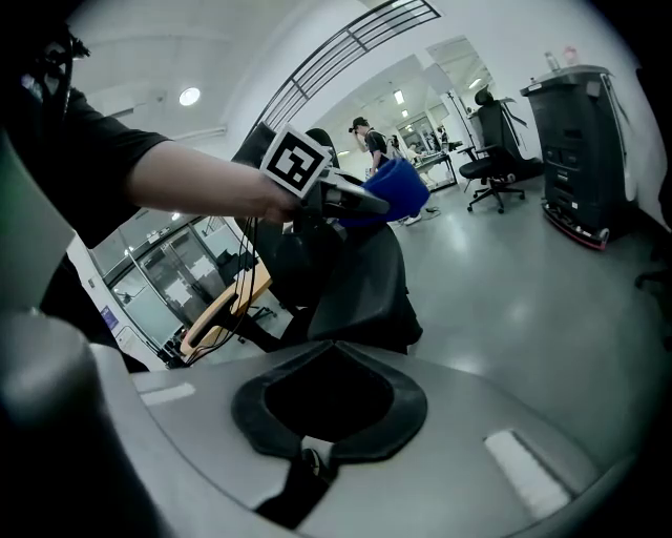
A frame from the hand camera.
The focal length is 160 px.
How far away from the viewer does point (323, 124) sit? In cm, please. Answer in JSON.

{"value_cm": 289.4}

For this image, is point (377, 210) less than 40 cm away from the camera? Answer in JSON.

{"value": true}

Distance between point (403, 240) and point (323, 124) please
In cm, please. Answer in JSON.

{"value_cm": 320.1}

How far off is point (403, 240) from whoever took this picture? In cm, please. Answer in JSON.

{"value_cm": 188.1}

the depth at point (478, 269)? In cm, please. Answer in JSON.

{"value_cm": 90.8}

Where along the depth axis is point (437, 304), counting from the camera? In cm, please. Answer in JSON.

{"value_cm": 93.6}

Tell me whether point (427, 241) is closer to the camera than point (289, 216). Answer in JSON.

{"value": false}

